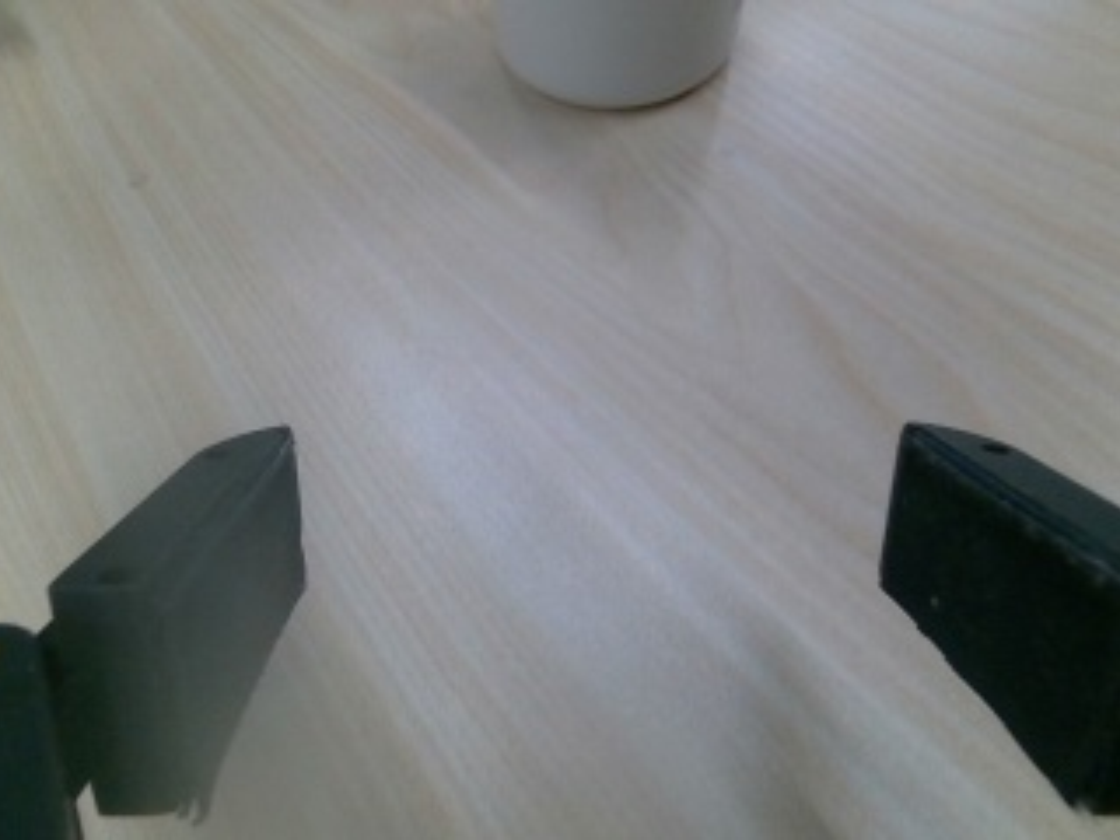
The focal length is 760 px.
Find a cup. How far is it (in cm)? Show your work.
Pixel: (610, 54)
Edges: (502, 54), (729, 54)
Size in pixels = 729 - 502 = 227 px
True size ≈ 6.2 cm
Distance = focal length · true size / size in pixels = 760 · 6.2 / 227 = 20.8 cm
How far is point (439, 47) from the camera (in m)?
0.236
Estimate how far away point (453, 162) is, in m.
0.207
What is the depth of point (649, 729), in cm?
13.0
